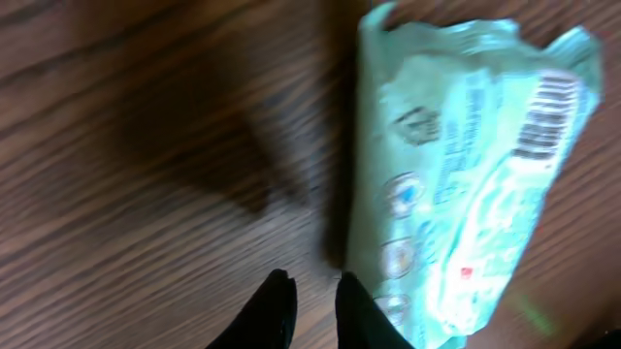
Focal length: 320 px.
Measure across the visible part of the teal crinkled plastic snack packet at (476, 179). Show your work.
Real size ≈ 6.1 cm
Endpoints: (356, 173), (551, 184)
Apparent size = √((551 − 356)² + (184 − 173)²) = 195 px
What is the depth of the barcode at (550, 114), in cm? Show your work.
Real size ≈ 2.4 cm
Endpoints: (534, 159), (565, 73)
Apparent size = √((565 − 534)² + (159 − 73)²) = 91 px
Distance from the camera = focal length × real size / apparent size = 320 × 2.4 / 91 = 8.4 cm
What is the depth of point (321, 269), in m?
0.127
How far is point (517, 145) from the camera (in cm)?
8.7
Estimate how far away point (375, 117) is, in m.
0.080
